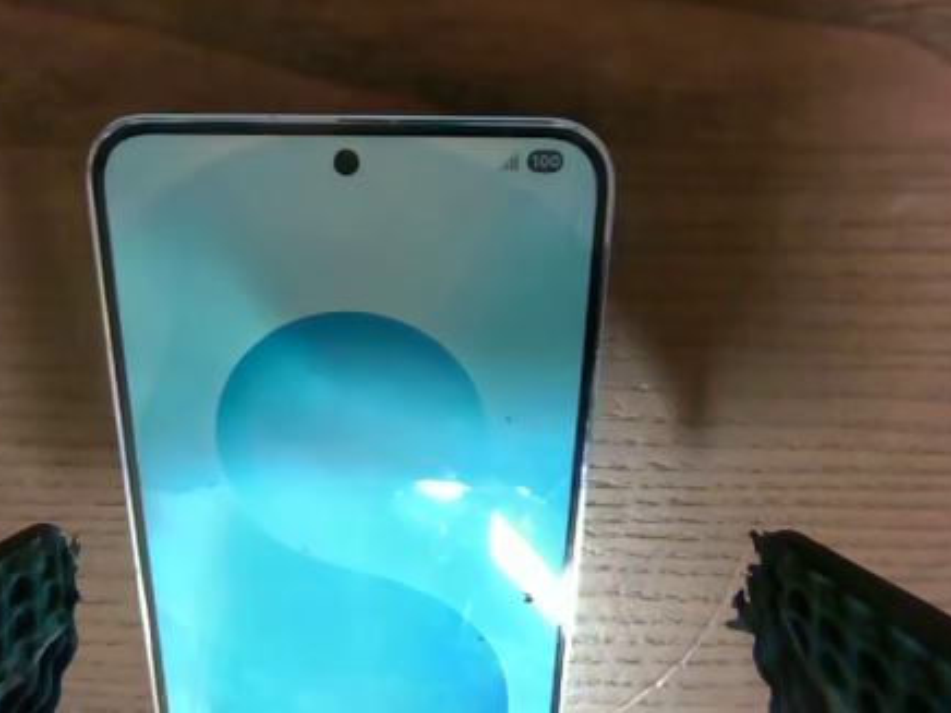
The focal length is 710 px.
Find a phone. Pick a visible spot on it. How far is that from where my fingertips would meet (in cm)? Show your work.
Where the fingertips would meet: at (402, 572), depth ≈ 9.5 cm
Phone: at (352, 258), depth ≈ 9.7 cm
Ahead = object depth − fingertip depth = 9.7 − 9.5 = 0.2 cm
Right of the fingertips ≈ -0.7 cm
Down from the fingertips ≈ -4.2 cm
Straight-line distance = √(ahead² + right² + down²) = √(0.2² + (-0.7)² + (-4.2)²) = 4.3 cm
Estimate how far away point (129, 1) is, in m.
0.095
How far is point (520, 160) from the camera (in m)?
0.092
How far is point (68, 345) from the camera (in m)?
0.109
